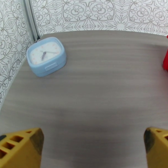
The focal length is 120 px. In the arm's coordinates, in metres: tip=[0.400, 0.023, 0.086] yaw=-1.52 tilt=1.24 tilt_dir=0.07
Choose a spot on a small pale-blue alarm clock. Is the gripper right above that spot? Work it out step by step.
Small pale-blue alarm clock: pixel (46, 56)
Where the gripper would land: (94, 150)
Gap right in the picture ≈ -0.105 m
Gap up in the picture ≈ 0.182 m
Picture right, in the arm's axes = (cos(yaw), sin(yaw)) = (cos(-1.52), sin(-1.52)) = (0.051, -0.999)
Picture up, in the arm's axes = (-sin(yaw), cos(yaw)) = (0.999, 0.051)
Move = gap right * picture right + gap up * picture up = -0.105 * (0.051, -0.999) + 0.182 * (0.999, 0.051) = (0.176, 0.114) m
New position = tip + move = (0.400, 0.023) + (0.176, 0.114) = (0.576, 0.137) m
Length of the move = sqrt(0.176^2 + 0.114^2) = 0.210 m
Lined up (within 0.02 m)? 0.210 >= 0.02, so no
